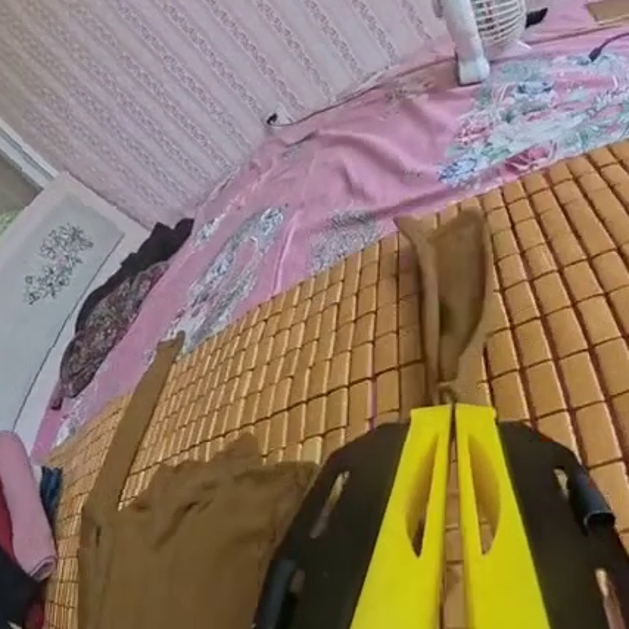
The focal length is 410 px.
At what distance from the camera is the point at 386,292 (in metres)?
0.402

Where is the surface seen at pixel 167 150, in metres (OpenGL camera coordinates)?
(-0.581, 0.623, -1.548)

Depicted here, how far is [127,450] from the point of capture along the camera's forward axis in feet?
2.040

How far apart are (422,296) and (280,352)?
0.575 feet

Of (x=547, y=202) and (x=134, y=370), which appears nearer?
(x=547, y=202)

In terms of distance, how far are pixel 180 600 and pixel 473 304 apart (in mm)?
382

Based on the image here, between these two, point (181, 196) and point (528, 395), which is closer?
point (528, 395)

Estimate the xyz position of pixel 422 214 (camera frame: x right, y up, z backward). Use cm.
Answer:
(11.5, 11.6, -45.8)

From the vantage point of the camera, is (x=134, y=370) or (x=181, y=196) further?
(x=181, y=196)

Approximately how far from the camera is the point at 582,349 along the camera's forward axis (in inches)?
8.67

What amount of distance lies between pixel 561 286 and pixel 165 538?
457 millimetres

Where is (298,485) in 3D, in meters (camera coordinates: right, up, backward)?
(-0.018, -0.133, -0.315)

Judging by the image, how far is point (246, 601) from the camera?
280mm

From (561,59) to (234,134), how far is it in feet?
3.809

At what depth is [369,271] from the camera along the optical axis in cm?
44.8

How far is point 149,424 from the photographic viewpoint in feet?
2.019

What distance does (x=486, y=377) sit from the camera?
259mm

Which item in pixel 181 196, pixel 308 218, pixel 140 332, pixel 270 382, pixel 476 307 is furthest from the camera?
pixel 181 196

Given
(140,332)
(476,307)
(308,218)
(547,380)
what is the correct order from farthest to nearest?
(140,332)
(308,218)
(476,307)
(547,380)

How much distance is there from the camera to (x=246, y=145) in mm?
1494

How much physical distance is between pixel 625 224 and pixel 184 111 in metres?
1.523

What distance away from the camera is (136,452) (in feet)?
1.948

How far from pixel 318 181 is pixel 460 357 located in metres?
0.557
